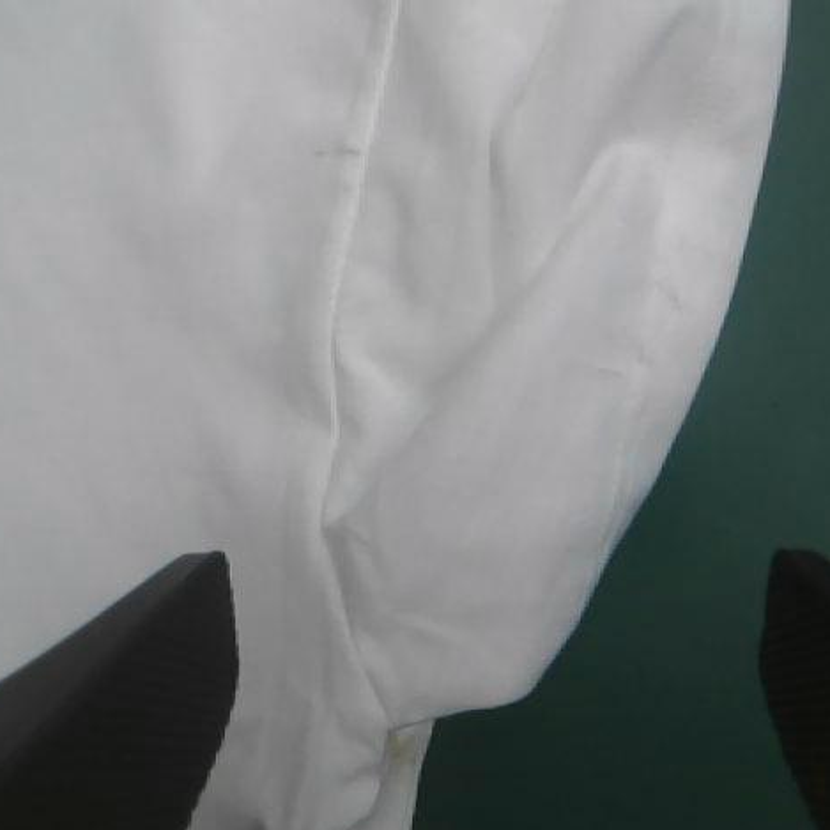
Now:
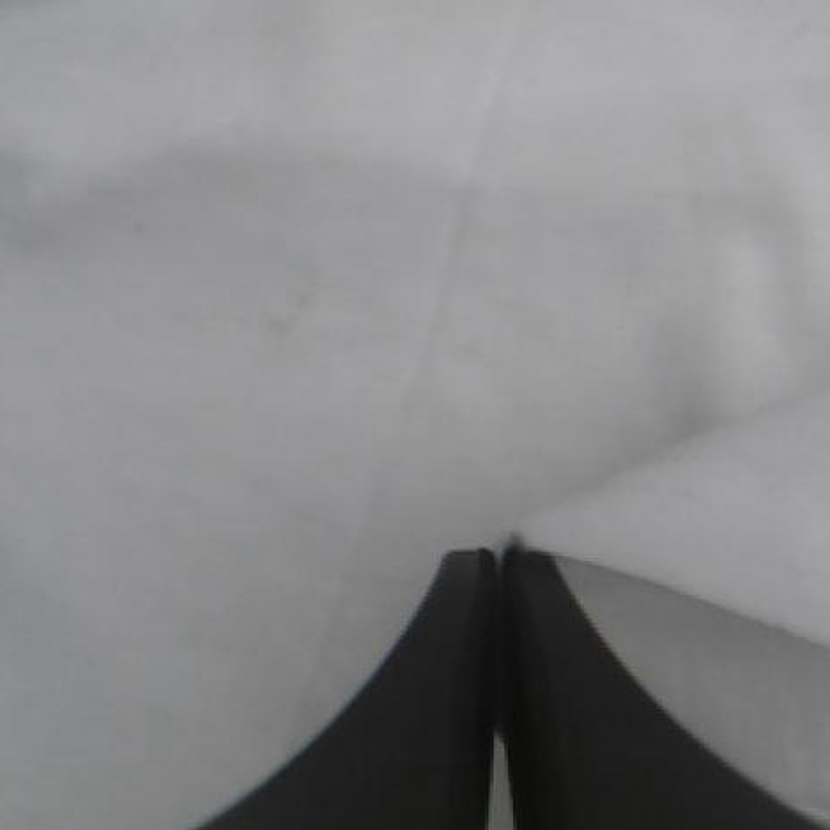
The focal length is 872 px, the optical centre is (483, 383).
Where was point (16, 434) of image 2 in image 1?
out of view
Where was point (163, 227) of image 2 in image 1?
out of view
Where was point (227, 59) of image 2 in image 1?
out of view
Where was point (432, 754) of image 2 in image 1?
on the gripper
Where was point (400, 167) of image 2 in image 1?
out of view
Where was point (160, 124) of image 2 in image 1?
out of view
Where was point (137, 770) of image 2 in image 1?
out of view
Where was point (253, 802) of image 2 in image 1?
on the gripper
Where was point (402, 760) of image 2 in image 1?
on the gripper
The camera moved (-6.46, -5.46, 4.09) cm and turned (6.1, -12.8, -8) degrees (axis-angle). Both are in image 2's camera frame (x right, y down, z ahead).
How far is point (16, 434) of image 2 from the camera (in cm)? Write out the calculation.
In image 1: out of view, so can't triangulate
Depth ~ 22.4 cm
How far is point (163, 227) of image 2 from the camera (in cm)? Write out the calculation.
In image 1: out of view, so can't triangulate
Depth ~ 22.1 cm
